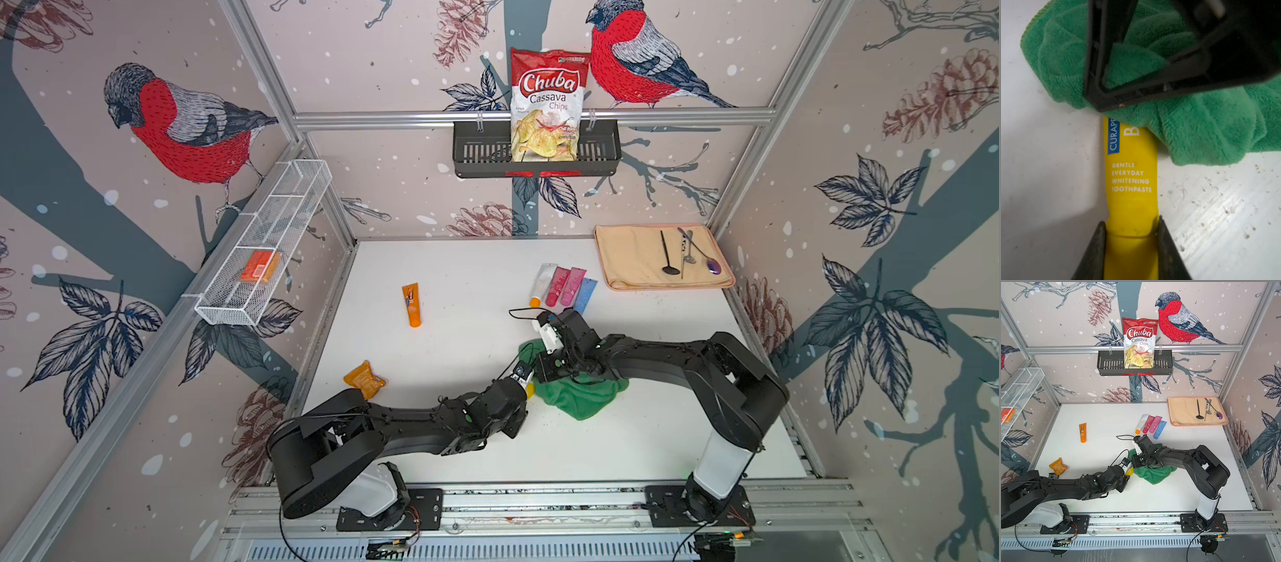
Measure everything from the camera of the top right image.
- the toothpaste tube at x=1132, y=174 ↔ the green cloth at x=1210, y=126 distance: 1.8 inches
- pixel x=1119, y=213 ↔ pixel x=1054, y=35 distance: 3.9 inches
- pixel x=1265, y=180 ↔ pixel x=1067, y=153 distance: 5.3 inches
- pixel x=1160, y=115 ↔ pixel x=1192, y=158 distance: 1.1 inches
